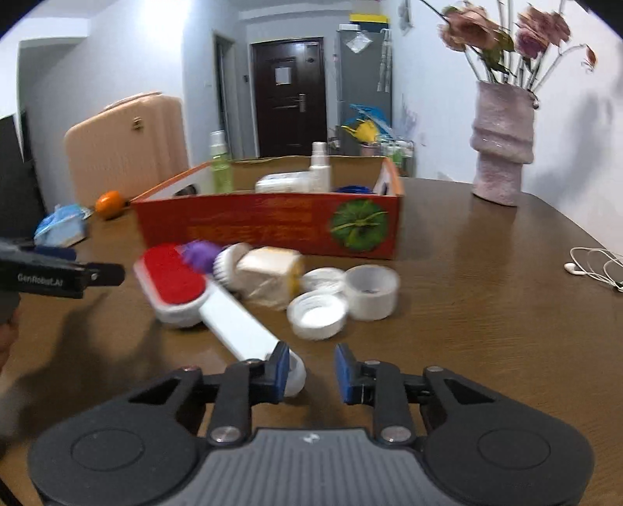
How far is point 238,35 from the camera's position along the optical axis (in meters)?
3.117

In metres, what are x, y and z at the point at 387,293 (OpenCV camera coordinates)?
(0.057, 0.011, 0.215)

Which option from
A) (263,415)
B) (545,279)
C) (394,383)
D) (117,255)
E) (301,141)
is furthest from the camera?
(301,141)

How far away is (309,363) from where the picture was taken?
0.193m

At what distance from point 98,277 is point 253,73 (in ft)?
16.443

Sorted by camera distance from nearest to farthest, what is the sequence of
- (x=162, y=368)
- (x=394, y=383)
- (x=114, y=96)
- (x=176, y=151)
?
1. (x=394, y=383)
2. (x=162, y=368)
3. (x=176, y=151)
4. (x=114, y=96)

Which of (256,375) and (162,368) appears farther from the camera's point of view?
(162,368)

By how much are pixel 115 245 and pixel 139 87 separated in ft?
9.626

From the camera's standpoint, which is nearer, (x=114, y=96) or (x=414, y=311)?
(x=414, y=311)

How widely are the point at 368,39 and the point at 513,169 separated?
9.188ft

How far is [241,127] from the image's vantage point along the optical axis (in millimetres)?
3883

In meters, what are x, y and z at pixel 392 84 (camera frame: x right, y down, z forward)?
(0.810, -1.971, 2.372)

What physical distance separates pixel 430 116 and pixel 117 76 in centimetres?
306.7

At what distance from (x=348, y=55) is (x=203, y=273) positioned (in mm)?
3078

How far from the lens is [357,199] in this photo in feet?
0.872

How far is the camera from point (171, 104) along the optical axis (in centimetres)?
50.5

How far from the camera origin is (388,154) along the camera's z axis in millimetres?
1838

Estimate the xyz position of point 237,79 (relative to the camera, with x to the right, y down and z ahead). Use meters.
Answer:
(-1.105, -2.955, 3.452)

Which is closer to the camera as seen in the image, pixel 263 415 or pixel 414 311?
pixel 263 415

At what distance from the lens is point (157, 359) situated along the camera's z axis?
0.195 meters

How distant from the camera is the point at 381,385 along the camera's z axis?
0.086m

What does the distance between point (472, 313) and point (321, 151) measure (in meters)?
0.317

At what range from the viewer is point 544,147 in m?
0.497
